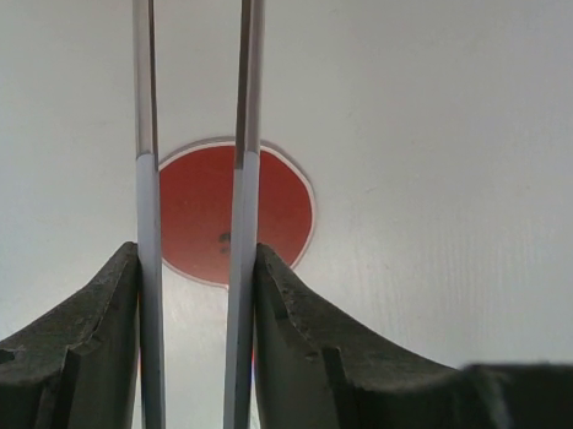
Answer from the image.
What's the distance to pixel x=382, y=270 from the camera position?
Around 28.9 centimeters.
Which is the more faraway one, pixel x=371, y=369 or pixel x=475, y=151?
Pixel x=475, y=151.
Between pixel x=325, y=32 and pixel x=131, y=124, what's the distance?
Around 10.0 centimeters.
